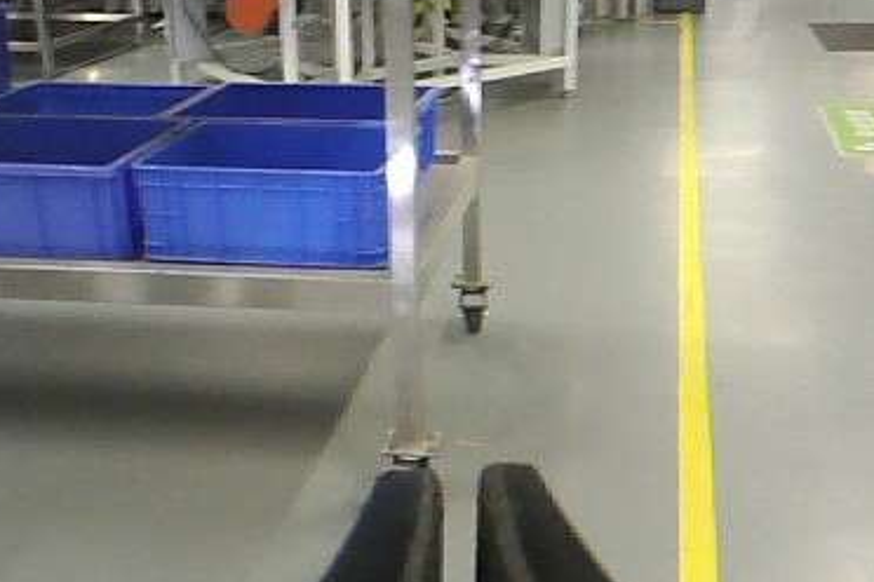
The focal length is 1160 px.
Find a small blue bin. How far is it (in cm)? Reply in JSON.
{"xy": [245, 193], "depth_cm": 185.8}
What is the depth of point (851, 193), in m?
3.458
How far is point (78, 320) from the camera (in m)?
2.672
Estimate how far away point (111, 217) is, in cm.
188.1
